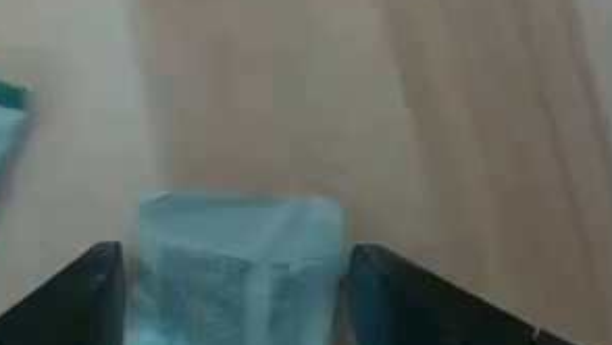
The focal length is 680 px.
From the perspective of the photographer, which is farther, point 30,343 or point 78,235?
point 78,235

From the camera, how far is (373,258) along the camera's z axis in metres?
0.104

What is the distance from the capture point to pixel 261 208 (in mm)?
111

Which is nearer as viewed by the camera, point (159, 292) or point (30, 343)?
point (30, 343)

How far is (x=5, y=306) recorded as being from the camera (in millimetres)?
102

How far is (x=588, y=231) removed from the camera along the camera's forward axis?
12.3cm

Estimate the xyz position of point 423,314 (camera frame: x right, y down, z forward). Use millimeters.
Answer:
(14, 17, 85)

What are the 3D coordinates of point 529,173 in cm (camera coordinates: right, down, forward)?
(3.7, 0.0, 12.2)

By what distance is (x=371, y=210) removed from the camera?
11.6 centimetres

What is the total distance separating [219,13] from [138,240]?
0.040 m

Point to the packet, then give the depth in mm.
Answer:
(234, 244), 109 mm

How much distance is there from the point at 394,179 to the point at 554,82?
0.033 m

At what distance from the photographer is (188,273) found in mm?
108

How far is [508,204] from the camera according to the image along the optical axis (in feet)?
0.396

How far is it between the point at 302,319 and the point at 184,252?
0.022 metres

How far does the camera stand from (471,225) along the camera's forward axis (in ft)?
0.391

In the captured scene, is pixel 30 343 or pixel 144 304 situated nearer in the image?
pixel 30 343

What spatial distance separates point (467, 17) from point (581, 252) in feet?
0.144
